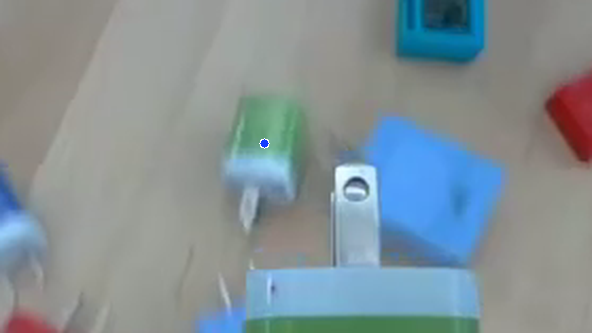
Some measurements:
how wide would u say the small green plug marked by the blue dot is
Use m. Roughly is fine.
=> 0.03 metres
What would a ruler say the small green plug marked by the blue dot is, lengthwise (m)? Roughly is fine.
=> 0.05 metres
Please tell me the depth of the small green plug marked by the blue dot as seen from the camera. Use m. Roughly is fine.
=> 0.27 metres
